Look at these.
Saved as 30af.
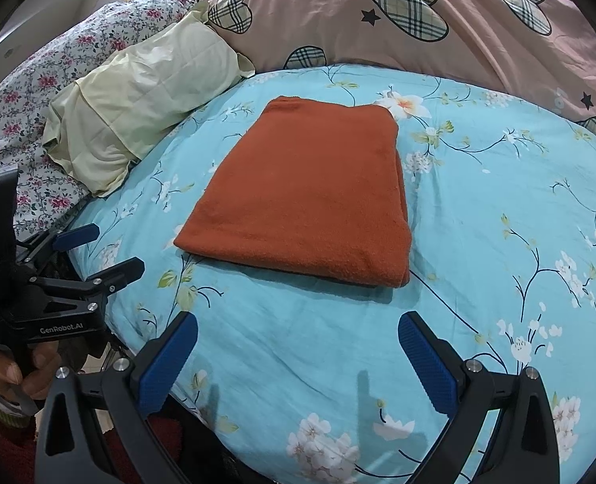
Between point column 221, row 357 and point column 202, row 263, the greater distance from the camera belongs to point column 202, row 263.
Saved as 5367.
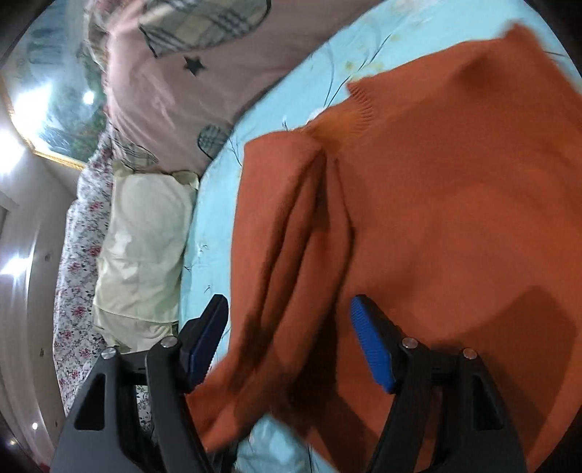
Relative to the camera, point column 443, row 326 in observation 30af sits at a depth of 15.4 centimeters.
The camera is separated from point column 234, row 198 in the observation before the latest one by 25.9 centimeters.
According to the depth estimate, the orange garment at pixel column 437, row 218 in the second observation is 10.1 centimeters from the camera.
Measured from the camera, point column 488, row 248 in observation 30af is 18.2 centimeters away.
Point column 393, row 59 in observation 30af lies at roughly 41.7 centimeters from the camera.
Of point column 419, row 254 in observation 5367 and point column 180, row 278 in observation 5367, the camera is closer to point column 419, row 254 in observation 5367.
